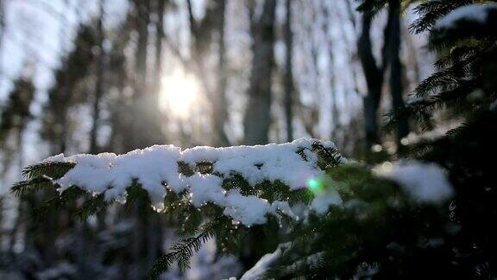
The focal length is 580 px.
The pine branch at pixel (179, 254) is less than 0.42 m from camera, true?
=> No
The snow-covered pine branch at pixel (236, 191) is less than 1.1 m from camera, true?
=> Yes
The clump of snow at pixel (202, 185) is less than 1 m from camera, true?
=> Yes
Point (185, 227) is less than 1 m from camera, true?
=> Yes
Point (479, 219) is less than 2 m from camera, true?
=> Yes
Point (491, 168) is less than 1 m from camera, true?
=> Yes
